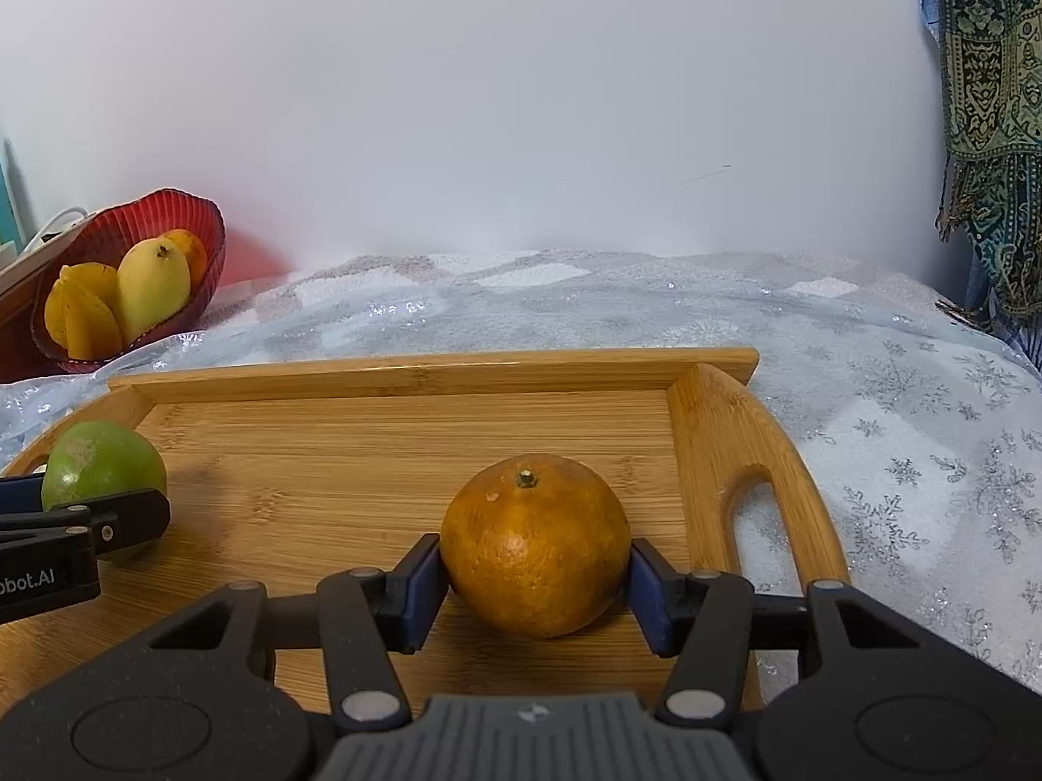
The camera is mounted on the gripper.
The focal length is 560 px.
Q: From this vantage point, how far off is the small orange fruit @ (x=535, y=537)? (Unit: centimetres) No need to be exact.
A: About 12 centimetres.
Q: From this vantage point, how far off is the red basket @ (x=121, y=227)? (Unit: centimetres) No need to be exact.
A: About 46 centimetres.
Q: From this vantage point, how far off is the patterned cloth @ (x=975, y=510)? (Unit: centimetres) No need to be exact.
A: About 18 centimetres.
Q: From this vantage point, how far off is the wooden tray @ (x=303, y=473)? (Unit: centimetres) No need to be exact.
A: About 23 centimetres.
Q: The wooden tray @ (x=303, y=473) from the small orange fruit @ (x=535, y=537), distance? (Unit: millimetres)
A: Around 151 millimetres, point to point.
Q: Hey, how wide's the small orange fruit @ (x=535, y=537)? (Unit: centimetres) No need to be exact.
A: About 4 centimetres across.
